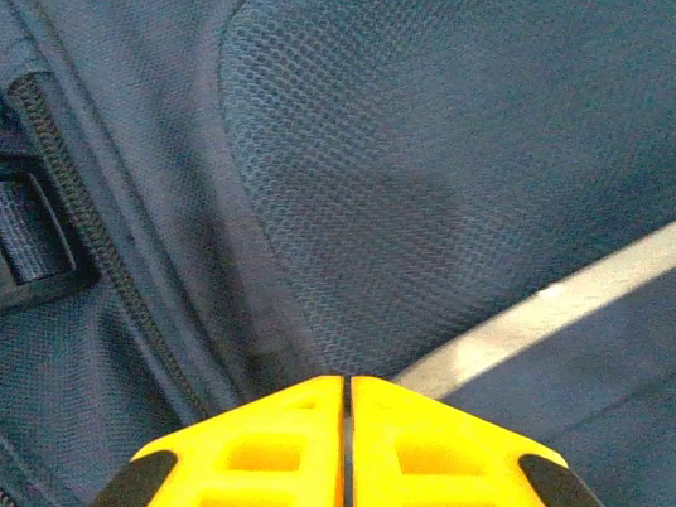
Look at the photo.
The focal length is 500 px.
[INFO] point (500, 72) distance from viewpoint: 4.3 in
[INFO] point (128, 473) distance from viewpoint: 2.4 in
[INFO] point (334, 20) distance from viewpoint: 4.1 in
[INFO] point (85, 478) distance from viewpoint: 4.5 in
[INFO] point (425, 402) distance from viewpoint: 3.1 in
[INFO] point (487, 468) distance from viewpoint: 2.5 in
